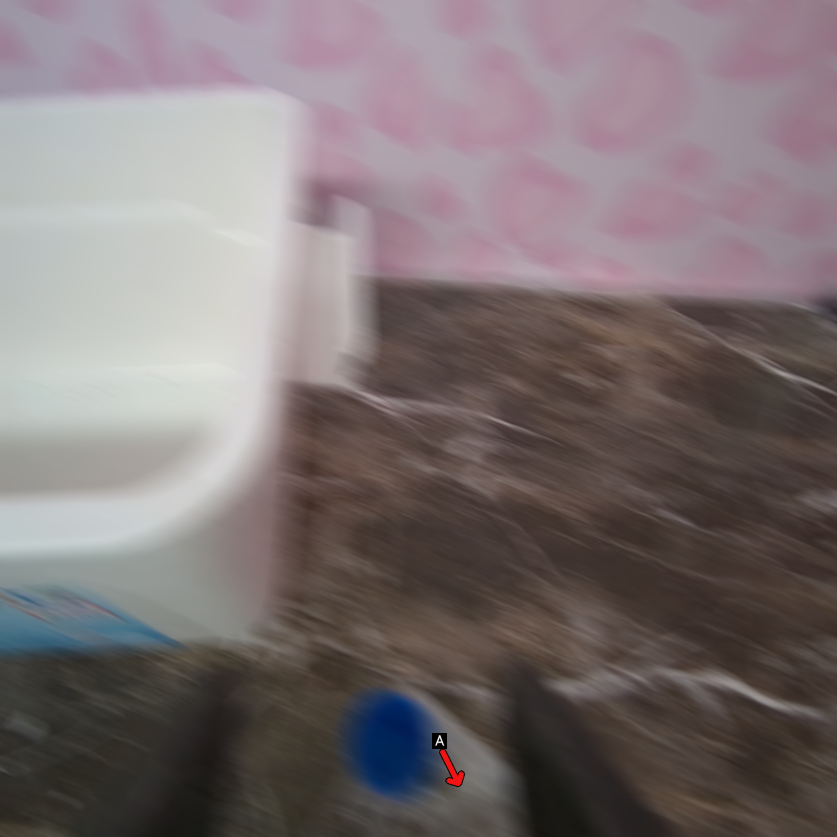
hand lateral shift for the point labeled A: right 0.043 meters
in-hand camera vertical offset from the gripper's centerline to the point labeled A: down 0.142 meters
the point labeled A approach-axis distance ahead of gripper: 0.056 meters
